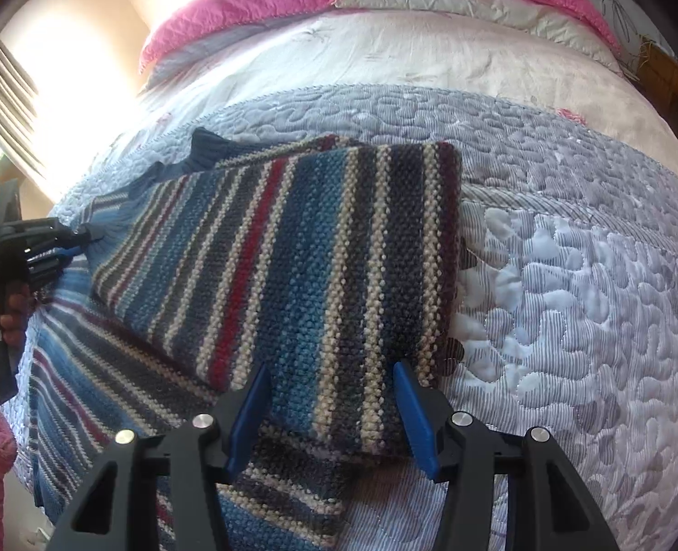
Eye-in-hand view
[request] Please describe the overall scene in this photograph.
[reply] A striped knitted item in blue, dark grey, cream and red lies on a bed with a pale quilted cover, and pink and white bedding is visible further back. The dark jaws of a gripper with blue tips extend into the foreground. Another dark gripper is partly visible at the left edge, holding or touching the fabric.
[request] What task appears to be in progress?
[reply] A striped knitted garment appears to be being folded on a bed using grippers.
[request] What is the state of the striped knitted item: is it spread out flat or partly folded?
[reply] Partly folded
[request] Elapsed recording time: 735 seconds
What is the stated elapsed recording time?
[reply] 735 seconds
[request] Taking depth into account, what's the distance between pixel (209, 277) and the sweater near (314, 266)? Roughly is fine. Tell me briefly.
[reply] Estimated: 0.07 m.
